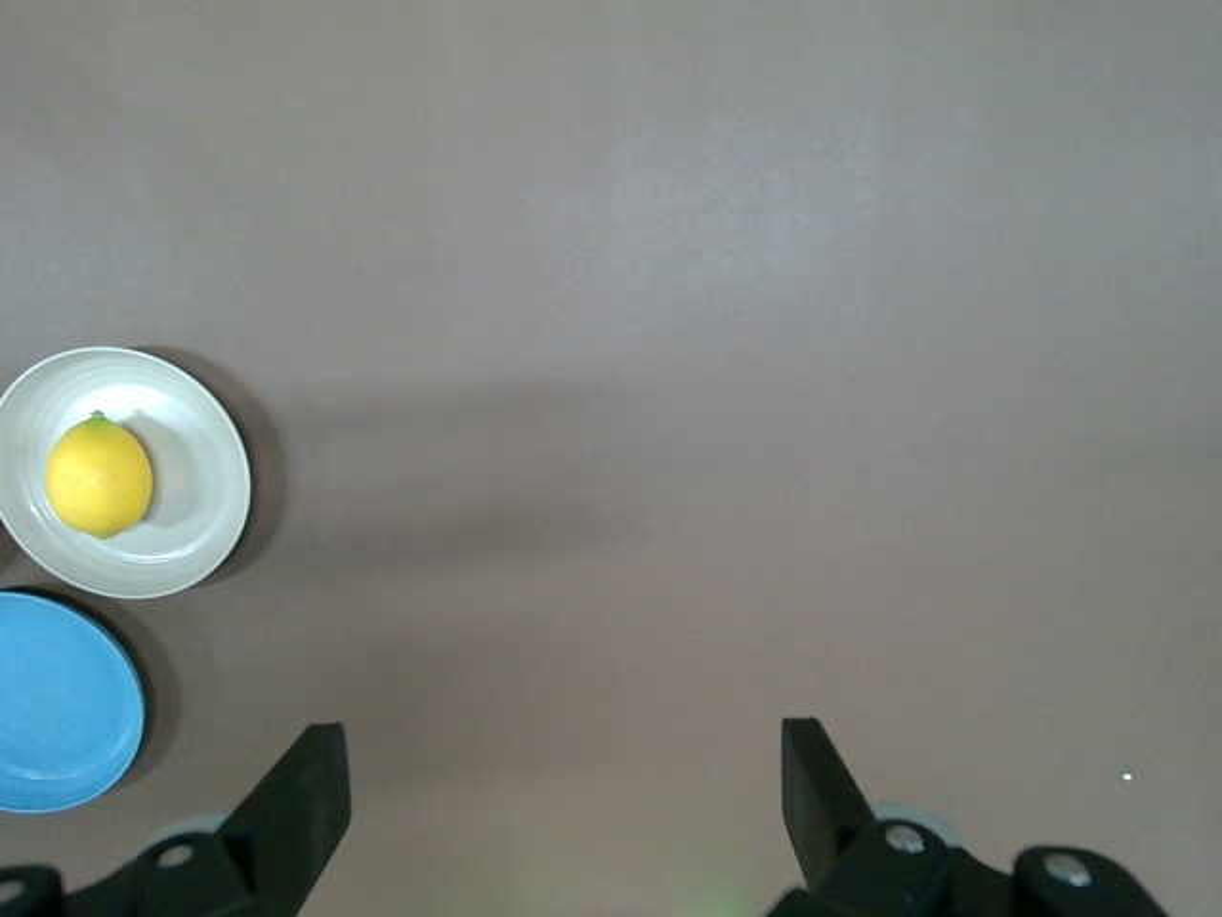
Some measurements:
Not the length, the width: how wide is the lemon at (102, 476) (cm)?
7.8 cm
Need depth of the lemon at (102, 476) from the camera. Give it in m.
0.520 m
